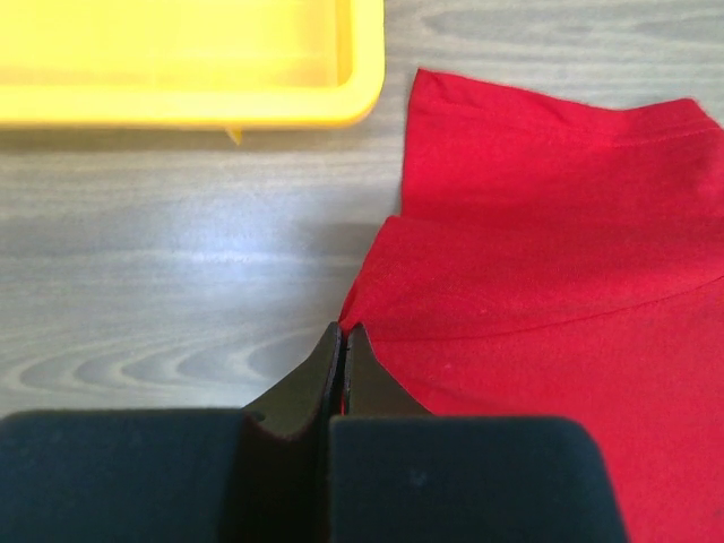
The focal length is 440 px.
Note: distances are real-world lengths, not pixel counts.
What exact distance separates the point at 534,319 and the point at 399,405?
0.551 ft

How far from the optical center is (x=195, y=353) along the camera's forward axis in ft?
0.742

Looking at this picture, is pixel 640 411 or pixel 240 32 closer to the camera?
pixel 240 32

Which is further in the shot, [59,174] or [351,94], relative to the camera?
[59,174]

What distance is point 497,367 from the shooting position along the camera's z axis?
0.762 feet

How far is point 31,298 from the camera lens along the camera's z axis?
218 millimetres

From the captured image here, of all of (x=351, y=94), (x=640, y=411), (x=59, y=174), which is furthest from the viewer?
(x=640, y=411)

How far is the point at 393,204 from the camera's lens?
229 millimetres

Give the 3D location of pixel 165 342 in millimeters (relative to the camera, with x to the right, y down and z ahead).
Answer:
(-102, 33, 225)

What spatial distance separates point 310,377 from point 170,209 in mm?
160

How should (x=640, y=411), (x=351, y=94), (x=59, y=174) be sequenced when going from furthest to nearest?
(x=640, y=411)
(x=59, y=174)
(x=351, y=94)

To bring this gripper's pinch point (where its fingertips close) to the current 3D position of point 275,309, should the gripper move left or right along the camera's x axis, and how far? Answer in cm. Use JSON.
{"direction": "left", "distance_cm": 4.0}

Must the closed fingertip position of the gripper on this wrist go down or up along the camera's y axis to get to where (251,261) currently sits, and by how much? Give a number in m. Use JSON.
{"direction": "up", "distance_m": 0.026}

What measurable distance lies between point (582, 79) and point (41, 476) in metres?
0.270

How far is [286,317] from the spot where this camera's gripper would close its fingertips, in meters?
0.086

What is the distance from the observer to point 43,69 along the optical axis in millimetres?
209

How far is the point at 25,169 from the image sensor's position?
213mm

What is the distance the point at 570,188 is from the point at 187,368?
0.724ft

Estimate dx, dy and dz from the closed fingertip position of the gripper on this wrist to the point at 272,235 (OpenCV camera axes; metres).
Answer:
(-0.041, -0.040, 0.076)

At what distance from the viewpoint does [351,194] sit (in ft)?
0.743

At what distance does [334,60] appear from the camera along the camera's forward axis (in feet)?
0.716

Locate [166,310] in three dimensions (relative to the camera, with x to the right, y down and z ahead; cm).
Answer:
(-10.0, 1.7, 22.3)

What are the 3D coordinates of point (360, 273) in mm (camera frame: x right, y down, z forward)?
(-2, -2, 225)

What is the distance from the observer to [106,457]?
0.032 meters

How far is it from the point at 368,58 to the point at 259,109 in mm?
44

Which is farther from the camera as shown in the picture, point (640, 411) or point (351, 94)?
point (640, 411)

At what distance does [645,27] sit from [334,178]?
183 mm
